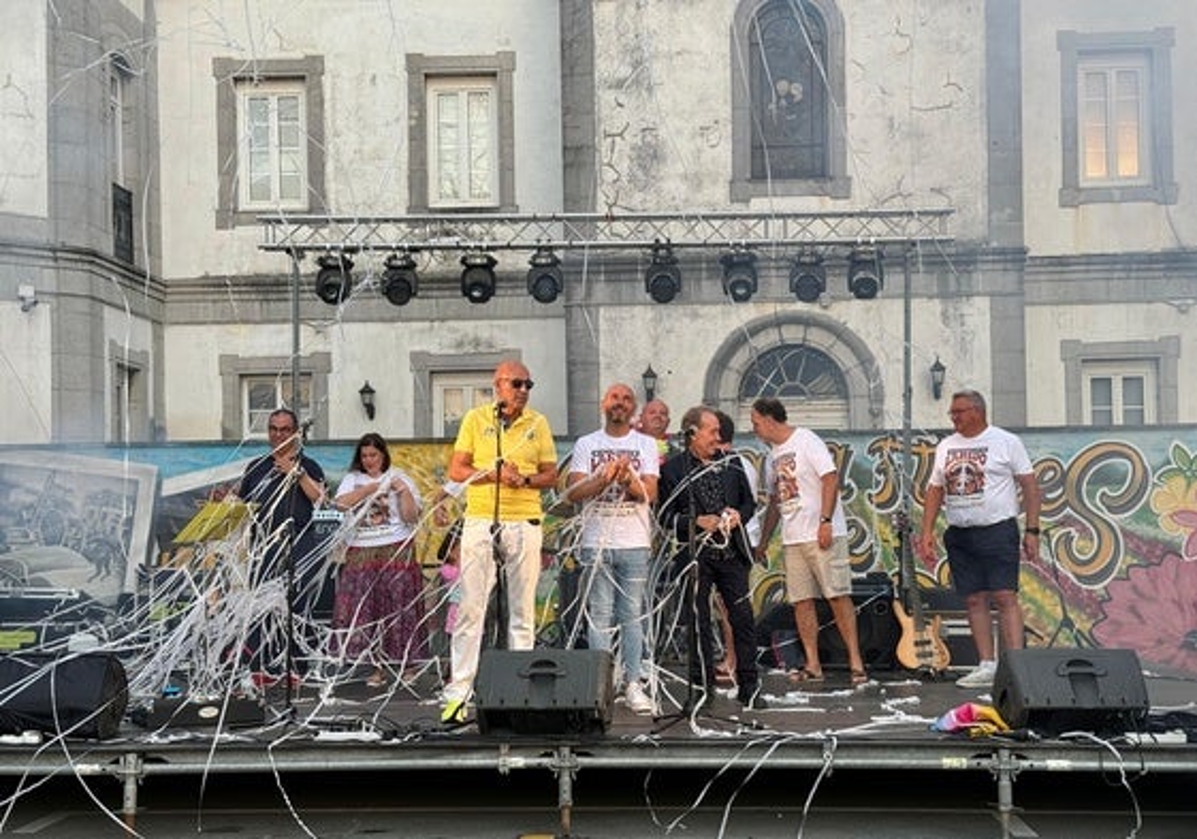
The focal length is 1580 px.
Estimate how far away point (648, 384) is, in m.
16.02
